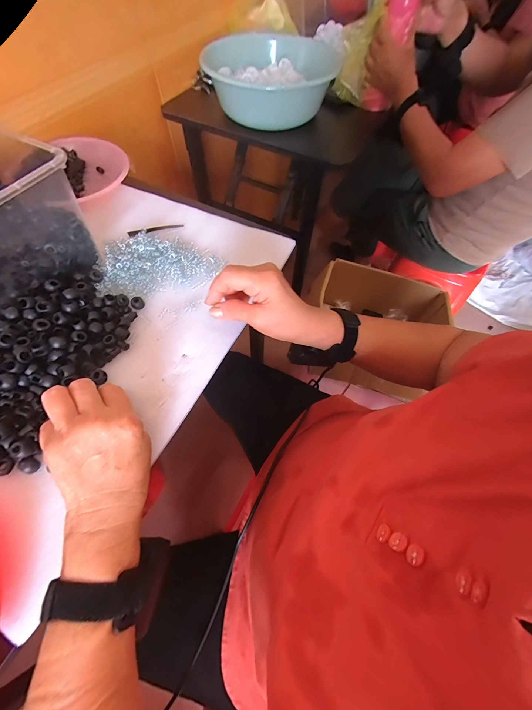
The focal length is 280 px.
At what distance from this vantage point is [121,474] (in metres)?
0.24

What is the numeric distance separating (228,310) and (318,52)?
0.71 meters

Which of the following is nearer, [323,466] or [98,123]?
[323,466]

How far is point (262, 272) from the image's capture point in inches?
11.48

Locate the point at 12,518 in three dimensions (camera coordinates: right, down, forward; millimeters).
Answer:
(-236, 152, 260)

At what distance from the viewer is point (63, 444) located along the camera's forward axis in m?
0.23

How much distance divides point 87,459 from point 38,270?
25.9 cm

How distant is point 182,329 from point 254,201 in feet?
3.29

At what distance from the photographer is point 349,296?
2.358ft

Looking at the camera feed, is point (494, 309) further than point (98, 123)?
Yes

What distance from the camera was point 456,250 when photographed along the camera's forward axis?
770 mm

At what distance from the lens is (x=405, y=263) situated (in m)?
0.96

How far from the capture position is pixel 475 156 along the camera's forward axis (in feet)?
1.81

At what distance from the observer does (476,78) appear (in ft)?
2.20

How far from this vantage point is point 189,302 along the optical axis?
1.265 ft

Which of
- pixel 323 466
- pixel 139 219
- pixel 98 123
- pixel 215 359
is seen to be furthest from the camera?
pixel 98 123

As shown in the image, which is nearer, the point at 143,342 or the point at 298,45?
the point at 143,342

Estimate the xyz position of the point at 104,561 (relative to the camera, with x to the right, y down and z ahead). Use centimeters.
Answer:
(-12.1, 15.4, 20.8)

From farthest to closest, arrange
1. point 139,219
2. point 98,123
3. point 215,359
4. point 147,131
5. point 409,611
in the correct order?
1. point 147,131
2. point 98,123
3. point 139,219
4. point 215,359
5. point 409,611

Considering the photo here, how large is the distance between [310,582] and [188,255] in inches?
16.14

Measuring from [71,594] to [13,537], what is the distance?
10.0cm

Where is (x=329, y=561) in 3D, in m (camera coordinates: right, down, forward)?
(0.047, 0.155, 0.210)

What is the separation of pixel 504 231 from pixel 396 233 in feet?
0.86
